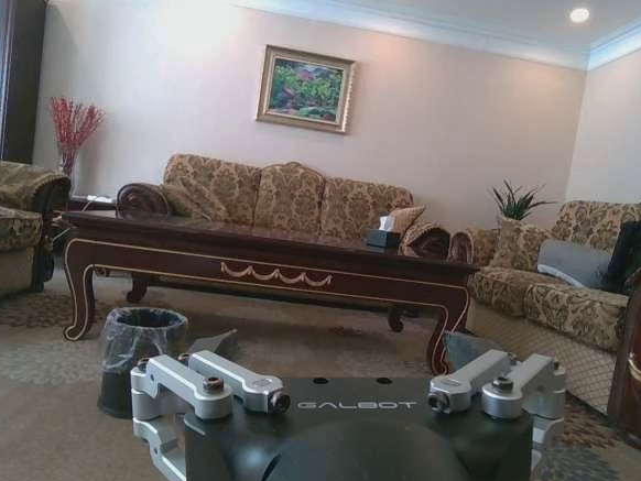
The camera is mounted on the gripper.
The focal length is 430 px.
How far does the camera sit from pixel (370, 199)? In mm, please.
The depth is 3552 mm.
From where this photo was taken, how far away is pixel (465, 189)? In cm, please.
It's roughly 394.6 cm from the lens.
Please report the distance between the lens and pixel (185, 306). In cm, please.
Close to 245.3 cm.
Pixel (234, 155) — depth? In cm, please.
374.3 cm or so.
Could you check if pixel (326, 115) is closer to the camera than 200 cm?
No
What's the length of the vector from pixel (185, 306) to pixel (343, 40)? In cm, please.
Somewhere around 268.2 cm.
